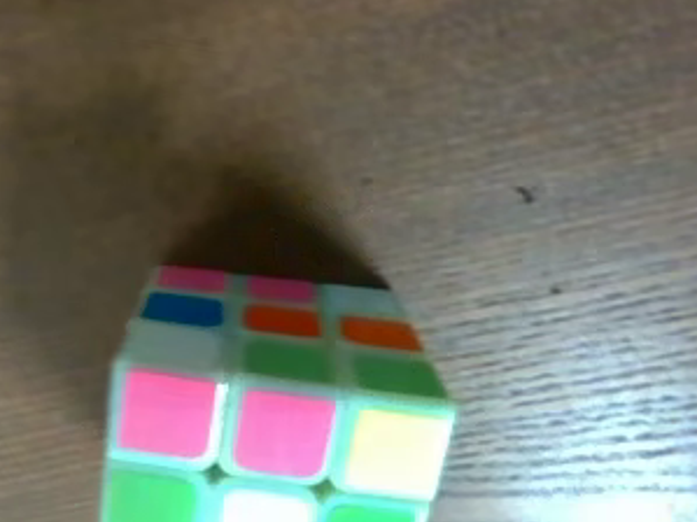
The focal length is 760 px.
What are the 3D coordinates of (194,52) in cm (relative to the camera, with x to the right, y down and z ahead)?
(-3.3, -4.4, 15.8)

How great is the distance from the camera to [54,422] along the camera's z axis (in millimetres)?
179

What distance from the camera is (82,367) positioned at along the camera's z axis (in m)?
0.175

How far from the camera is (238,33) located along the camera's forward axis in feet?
0.520

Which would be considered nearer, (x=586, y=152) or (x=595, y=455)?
(x=586, y=152)

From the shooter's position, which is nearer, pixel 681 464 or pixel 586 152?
pixel 586 152

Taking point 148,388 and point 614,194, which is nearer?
point 148,388

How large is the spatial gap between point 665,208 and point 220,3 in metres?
0.106

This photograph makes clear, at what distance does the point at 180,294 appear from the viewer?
0.153 m

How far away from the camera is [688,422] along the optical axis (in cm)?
19.6

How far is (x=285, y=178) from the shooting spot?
0.168 m

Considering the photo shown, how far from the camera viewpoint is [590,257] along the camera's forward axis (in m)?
0.181

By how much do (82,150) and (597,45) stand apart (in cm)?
11.0

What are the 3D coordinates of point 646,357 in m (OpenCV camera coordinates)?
(0.068, 0.023, 0.190)

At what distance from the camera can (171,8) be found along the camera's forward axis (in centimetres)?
15.5

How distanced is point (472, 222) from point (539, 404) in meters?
0.049

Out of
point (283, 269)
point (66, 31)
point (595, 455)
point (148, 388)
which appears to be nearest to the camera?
point (148, 388)

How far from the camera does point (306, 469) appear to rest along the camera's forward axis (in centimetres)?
12.7

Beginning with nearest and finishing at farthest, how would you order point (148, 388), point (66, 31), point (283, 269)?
point (148, 388) → point (66, 31) → point (283, 269)

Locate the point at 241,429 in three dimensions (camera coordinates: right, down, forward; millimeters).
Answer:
(-18, 28, 124)

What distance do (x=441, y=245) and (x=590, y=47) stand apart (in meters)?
0.050

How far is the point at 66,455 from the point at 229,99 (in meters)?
0.098
